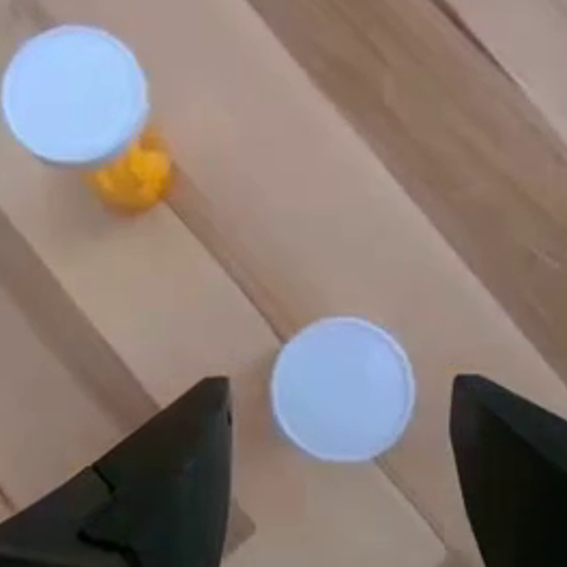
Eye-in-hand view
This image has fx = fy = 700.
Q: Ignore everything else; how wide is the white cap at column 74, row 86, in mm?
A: ~26 millimeters.
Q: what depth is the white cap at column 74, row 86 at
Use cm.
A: ~12.8 centimeters.
